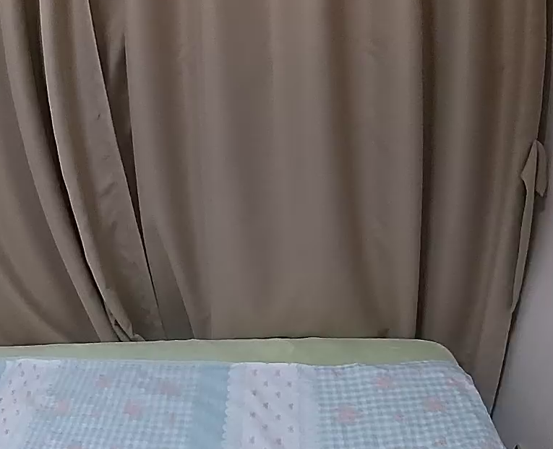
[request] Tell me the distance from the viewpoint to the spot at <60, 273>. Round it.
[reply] Approximately 100 cm.
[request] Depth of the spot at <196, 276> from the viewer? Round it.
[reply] Its depth is about 101 cm.
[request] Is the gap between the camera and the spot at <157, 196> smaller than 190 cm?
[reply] yes
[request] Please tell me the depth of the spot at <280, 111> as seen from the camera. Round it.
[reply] About 83 cm.
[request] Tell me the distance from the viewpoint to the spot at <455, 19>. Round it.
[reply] Depth: 75 cm.
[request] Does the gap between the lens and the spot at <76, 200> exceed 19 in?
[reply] yes
